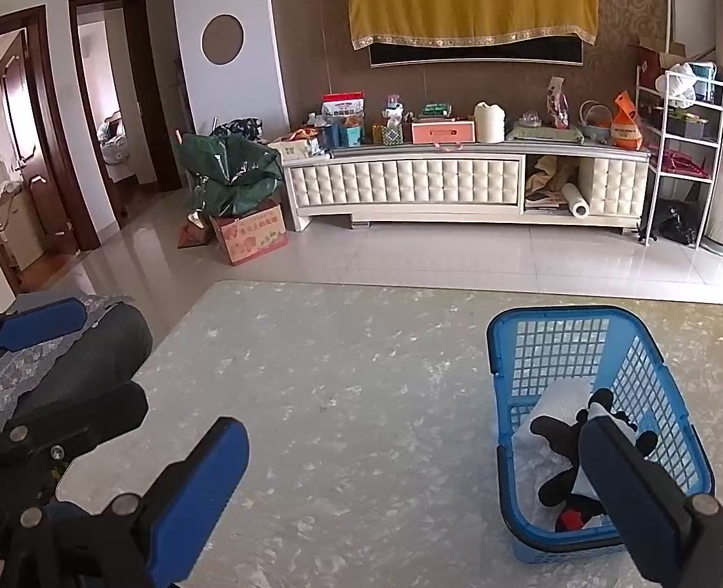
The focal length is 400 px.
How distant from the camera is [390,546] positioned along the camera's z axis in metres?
0.322

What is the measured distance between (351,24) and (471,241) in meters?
1.156

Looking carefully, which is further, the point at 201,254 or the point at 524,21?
the point at 201,254

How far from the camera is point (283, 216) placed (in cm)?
196.0

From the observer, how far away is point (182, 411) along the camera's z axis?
0.513 metres

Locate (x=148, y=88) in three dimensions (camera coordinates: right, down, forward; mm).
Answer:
(-1928, -1770, 2764)

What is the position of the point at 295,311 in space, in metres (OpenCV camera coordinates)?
(-0.111, 0.028, 0.665)

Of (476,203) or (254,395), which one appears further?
(476,203)

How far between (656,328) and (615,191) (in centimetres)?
118.9

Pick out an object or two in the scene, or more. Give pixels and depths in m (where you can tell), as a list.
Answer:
- white cloth (555, 401)
- marble table (348, 382): 0.517 m
- blue plastic basket (549, 317): 0.355 m
- TV cabinet (465, 181): 1.576 m

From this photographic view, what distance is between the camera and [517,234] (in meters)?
1.627

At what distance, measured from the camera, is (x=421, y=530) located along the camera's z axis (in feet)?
1.085

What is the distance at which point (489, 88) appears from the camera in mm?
1563

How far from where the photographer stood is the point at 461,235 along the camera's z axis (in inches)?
66.50

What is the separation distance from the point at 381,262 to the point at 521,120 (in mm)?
829

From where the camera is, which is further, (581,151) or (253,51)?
(253,51)

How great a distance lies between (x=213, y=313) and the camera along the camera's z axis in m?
0.701

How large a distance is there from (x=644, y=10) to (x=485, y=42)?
2.599 feet
